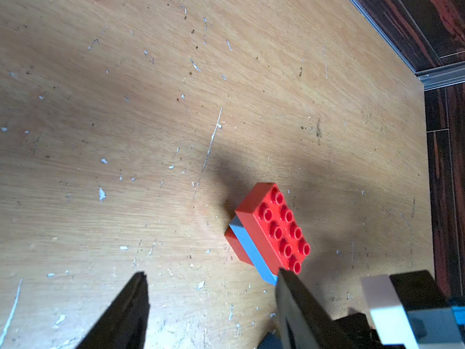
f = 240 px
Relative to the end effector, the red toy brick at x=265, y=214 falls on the right.
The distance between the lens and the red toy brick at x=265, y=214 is seventeen centimetres.
